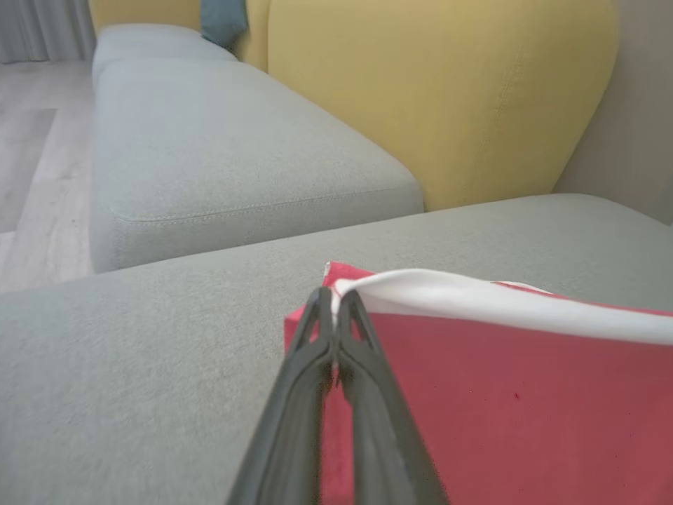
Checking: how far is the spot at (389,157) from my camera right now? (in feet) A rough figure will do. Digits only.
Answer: 2
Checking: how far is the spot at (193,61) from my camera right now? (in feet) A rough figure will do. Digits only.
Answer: 4
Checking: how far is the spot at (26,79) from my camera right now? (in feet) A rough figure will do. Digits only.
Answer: 7
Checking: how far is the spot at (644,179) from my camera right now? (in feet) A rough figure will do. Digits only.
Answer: 2
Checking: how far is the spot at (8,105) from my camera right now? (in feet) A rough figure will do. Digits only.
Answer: 6
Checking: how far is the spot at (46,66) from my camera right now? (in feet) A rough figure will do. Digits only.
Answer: 8
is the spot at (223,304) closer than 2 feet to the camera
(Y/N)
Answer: Y
